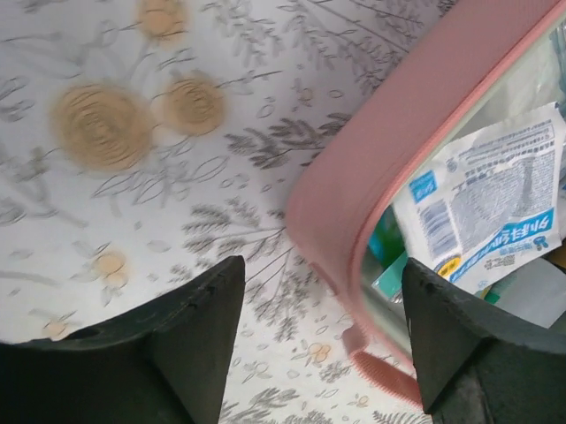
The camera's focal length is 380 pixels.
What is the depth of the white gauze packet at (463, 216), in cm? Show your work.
Real size ≈ 9.2 cm
Endpoints: (406, 249), (560, 162)
Size in the image = √((560 - 406)² + (249 - 162)²) = 177 px
Distance from the camera = focal length × real size / size in the image = 380 × 9.2 / 177 = 19.8 cm
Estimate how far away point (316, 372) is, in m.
0.262
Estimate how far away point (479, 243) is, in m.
0.205
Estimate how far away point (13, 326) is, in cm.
18.0
